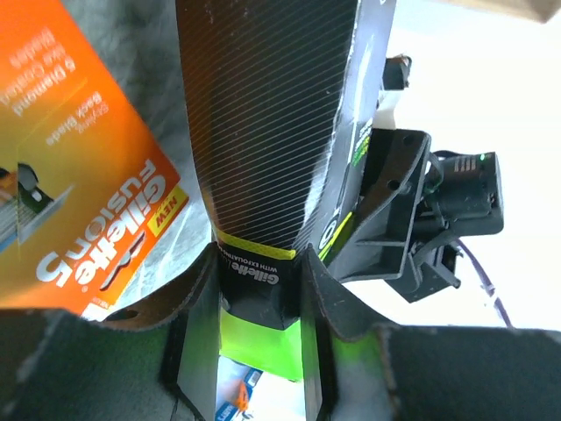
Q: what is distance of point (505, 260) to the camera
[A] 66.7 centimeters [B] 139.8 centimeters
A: [A]
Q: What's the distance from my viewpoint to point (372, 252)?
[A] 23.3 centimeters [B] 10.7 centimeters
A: [A]
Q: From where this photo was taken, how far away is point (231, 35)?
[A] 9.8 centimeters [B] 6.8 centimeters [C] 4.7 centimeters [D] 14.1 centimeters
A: [A]
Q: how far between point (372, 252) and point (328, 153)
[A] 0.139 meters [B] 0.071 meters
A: [A]
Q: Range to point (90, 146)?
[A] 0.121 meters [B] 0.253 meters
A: [A]
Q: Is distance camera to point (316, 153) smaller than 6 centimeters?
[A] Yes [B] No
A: [B]
